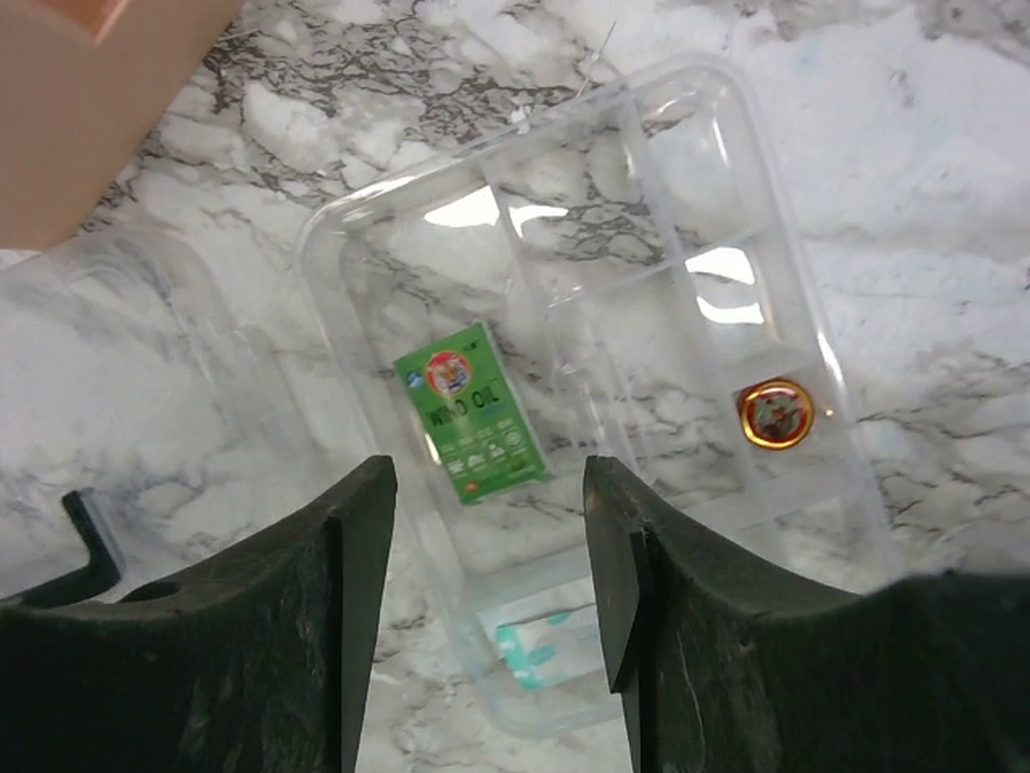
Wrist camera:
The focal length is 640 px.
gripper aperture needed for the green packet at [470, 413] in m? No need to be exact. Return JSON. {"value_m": 0.03}
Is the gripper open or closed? The gripper is open.
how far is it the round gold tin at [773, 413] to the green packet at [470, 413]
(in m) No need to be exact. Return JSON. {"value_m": 0.11}
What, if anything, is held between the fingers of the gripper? Nothing is being held.
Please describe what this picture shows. Two black gripper fingers are positioned over a clear, divided plastic tray on a marble-patterned surface, with a green packet, a small round gold-rimmed item and a white and teal item in its compartments.
